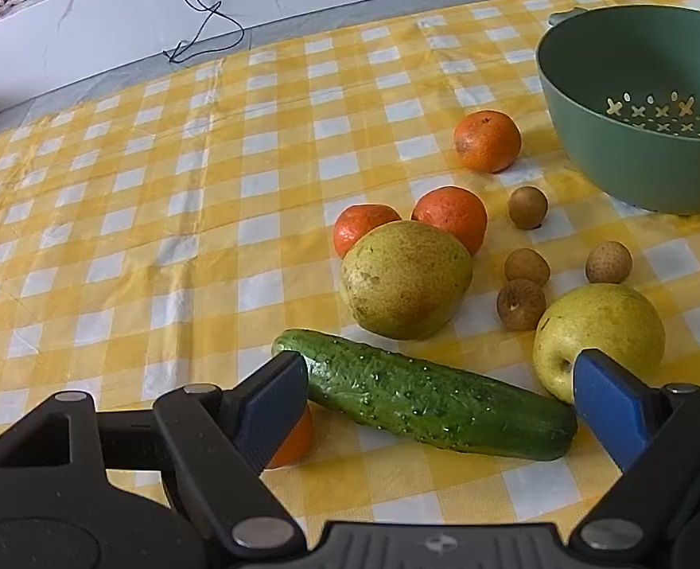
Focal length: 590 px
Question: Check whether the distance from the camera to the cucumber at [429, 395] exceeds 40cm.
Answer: no

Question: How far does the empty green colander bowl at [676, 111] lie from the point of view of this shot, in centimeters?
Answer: about 40.9cm

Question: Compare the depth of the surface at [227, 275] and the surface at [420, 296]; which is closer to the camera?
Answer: the surface at [420, 296]

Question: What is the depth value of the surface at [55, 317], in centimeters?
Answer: about 39.5cm

